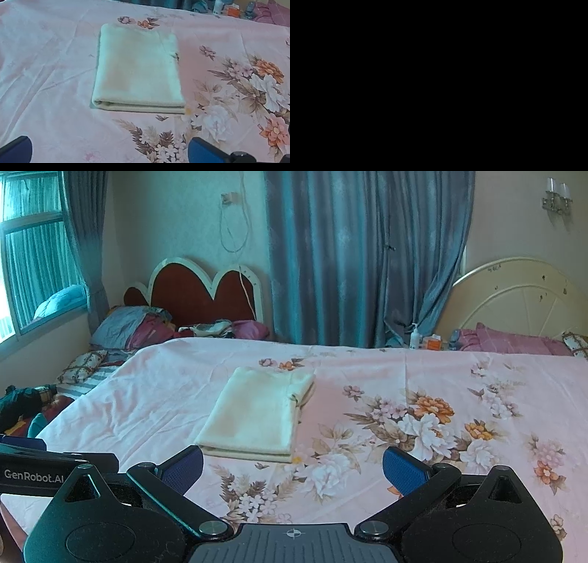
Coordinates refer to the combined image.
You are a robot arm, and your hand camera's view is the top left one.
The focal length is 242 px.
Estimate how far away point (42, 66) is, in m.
0.55
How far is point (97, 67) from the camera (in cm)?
55.7
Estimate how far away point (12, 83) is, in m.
0.50
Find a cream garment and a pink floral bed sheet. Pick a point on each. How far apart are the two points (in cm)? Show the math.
Cream garment: pixel (138, 70), depth ≈ 54.0 cm
Pink floral bed sheet: pixel (26, 70), depth ≈ 53.8 cm
Gap across the image ≈ 25.7 cm
Depth gap = 54.0 − 53.8 = 0.2 cm
Total distance = √(gap across the image² + depth gap²) = √(25.7² + 0.2²) = 25.7 cm
